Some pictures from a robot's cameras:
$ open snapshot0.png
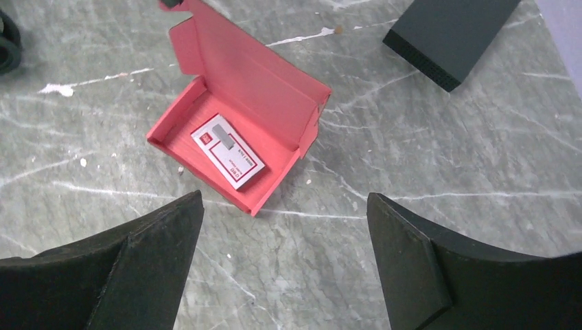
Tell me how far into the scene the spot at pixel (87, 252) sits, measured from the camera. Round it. Roughly 3 in
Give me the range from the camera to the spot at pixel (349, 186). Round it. Roughly 12 in
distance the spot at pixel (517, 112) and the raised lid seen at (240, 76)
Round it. Roughly 13 in
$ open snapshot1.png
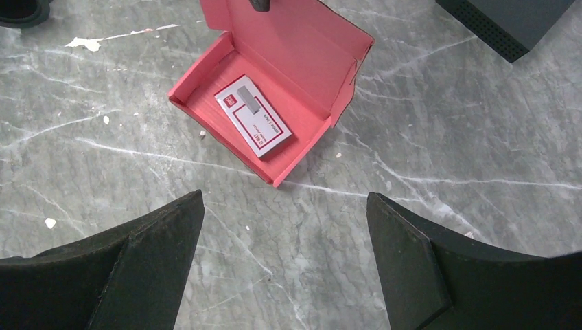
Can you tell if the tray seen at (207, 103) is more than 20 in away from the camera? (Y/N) N
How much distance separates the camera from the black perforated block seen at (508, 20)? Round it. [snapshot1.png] Roughly 11 in
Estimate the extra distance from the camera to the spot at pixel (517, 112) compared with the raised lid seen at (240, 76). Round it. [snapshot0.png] Roughly 4 in
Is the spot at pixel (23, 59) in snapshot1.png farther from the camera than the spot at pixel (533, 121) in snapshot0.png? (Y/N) N
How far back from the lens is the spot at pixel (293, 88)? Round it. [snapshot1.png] Roughly 11 in
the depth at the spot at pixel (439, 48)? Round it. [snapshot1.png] Roughly 12 in
